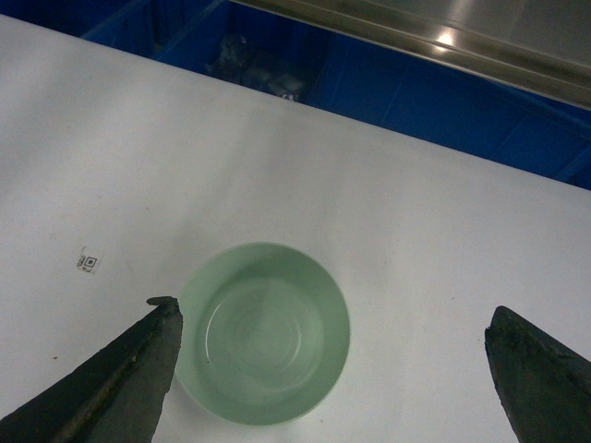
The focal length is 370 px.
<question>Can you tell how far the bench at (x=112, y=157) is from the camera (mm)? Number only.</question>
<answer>337</answer>
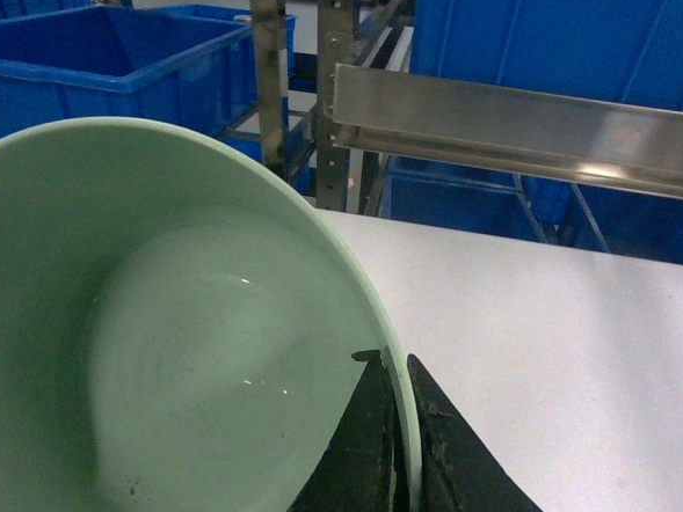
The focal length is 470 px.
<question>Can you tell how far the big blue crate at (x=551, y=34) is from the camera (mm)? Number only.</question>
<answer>481</answer>
